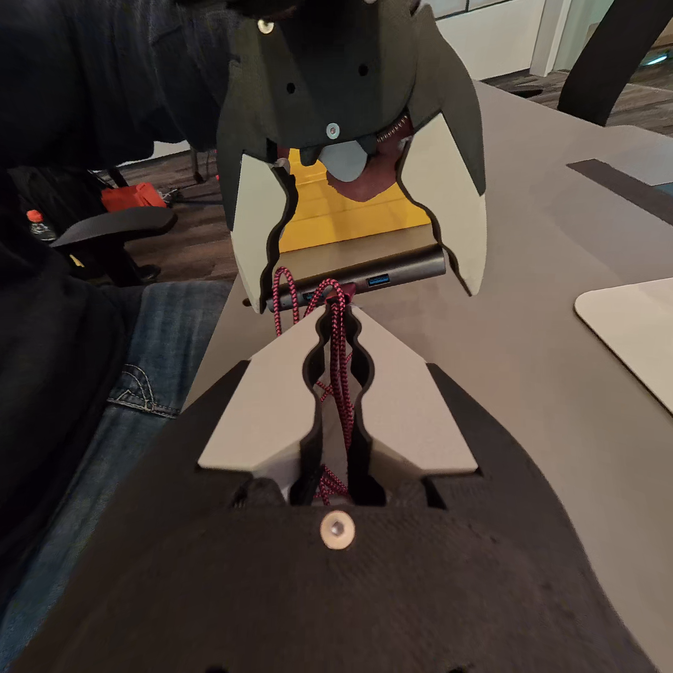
**Of the point at (88, 333) and the point at (207, 610), is the latter farther from the camera?**
No

**From this vantage point, how far off is the point at (615, 535)?**
16.8 cm

**Give me the direct distance from the point at (281, 224) to the point at (202, 428).**
11.8 cm

**Tell me the distance between the point at (403, 70) and the point at (216, 255).**
219.4 cm

**Could you check which is nearer to the camera, the point at (403, 70) or the point at (281, 224)?**
The point at (403, 70)

**Could you estimate how far the point at (202, 428) is from the camera?**
7.2 cm

